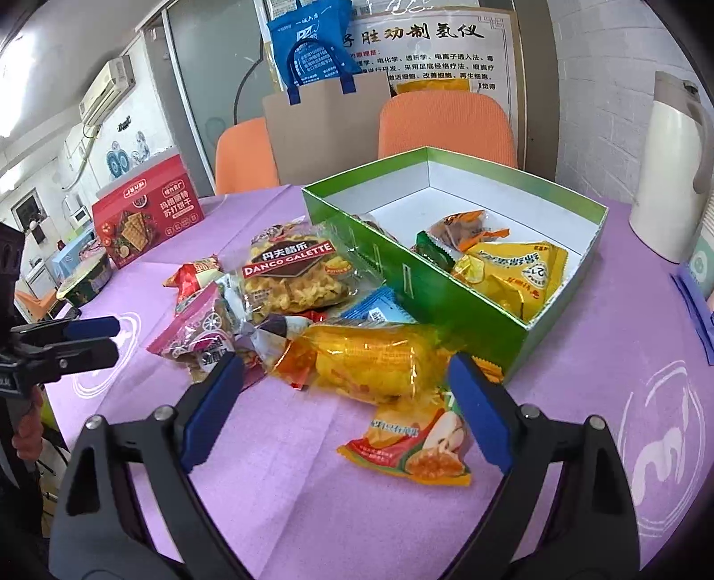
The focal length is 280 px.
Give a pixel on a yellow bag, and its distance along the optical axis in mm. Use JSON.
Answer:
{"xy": [512, 272], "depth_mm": 163}

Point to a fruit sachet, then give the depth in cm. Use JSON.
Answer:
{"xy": [411, 451], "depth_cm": 12.1}

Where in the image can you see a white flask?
(670, 169)

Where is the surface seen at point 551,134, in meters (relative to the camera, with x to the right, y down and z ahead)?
(0.755, -0.534, 0.678)

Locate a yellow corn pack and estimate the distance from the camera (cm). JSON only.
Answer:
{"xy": [366, 362], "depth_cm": 14.5}

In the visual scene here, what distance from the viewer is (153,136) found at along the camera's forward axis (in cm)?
135.3

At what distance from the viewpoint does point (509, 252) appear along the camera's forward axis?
0.615 feet

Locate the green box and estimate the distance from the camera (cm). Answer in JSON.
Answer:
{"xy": [446, 285], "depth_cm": 15.3}

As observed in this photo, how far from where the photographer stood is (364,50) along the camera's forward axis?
2.424 ft

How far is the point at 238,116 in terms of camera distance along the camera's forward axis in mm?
1110

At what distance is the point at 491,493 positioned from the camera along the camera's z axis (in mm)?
103

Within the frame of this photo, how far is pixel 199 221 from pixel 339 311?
439 mm

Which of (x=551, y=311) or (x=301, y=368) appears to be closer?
(x=551, y=311)

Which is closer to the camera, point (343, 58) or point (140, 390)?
point (140, 390)

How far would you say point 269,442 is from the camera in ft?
0.516

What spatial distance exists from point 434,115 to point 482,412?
701 millimetres

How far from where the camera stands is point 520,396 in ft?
0.472

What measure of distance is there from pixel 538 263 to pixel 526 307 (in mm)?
38

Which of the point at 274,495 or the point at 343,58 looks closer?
the point at 274,495

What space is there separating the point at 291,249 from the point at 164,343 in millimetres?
135

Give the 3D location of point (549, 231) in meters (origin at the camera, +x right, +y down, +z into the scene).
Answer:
(0.239, -0.057, 0.251)

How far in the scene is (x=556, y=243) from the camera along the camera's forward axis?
24.6 cm
